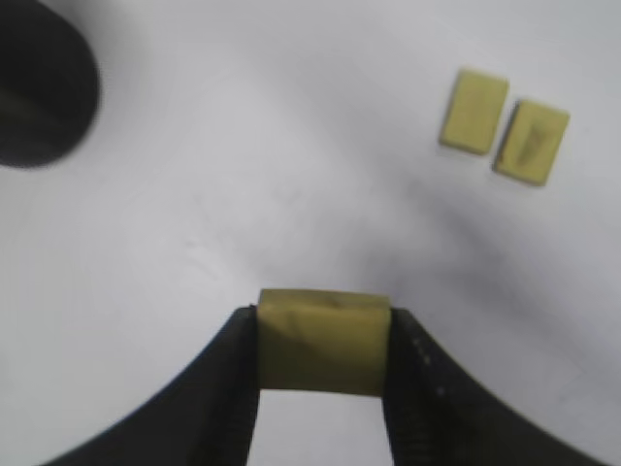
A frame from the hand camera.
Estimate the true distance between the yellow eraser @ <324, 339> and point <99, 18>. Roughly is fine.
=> Around 22 cm.
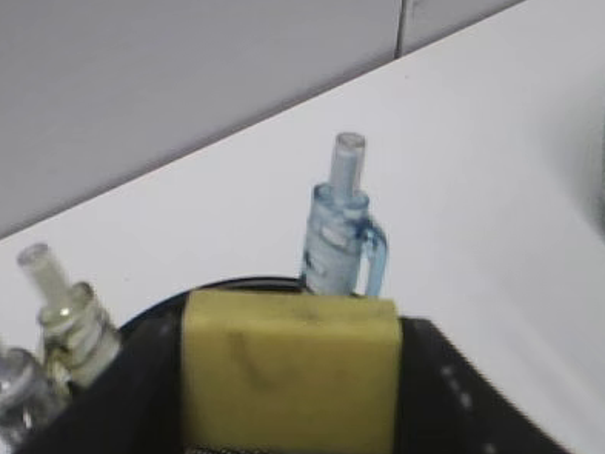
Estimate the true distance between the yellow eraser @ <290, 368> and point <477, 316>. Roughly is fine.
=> Around 17 cm.
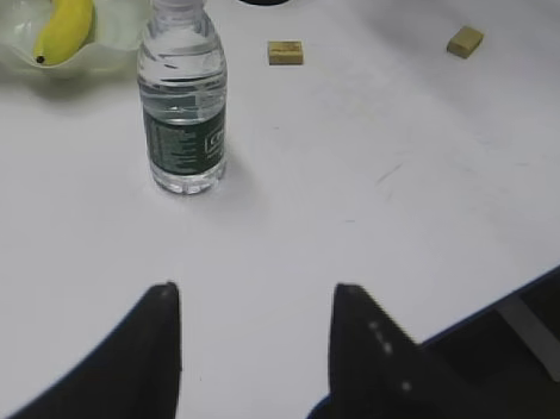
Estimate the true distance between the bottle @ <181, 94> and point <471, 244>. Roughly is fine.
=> Around 23 cm.
